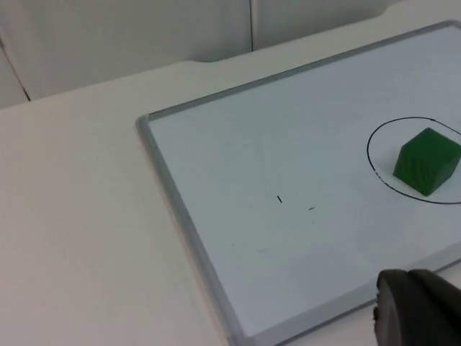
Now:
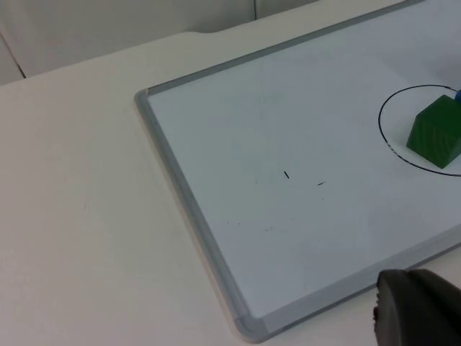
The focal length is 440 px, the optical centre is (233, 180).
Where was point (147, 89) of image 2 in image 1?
[148, 115]
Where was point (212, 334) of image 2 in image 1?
out of view
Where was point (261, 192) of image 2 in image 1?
[255, 215]
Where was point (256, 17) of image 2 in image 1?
[253, 48]
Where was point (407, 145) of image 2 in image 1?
[394, 174]
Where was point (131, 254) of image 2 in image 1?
[129, 273]
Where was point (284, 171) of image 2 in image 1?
[278, 195]
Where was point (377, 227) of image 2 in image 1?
[364, 251]
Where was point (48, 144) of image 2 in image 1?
[51, 165]
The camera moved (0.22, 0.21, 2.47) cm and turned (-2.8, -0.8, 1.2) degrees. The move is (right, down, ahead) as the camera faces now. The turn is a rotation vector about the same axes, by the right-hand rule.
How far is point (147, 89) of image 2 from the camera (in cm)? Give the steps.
Match in image 1: (148, 115)
Lens distortion: small
With the camera's turn undone = (148, 115) rotated by (2.8, 0.8, -1.2) degrees = (152, 95)
Disparity in y = 95 - 89 = 6 px, too small to triangulate
Depth by eye: about 63.3 cm
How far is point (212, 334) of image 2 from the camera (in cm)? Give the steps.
Match in image 1: out of view, so can't triangulate
Depth by eye: about 39.5 cm
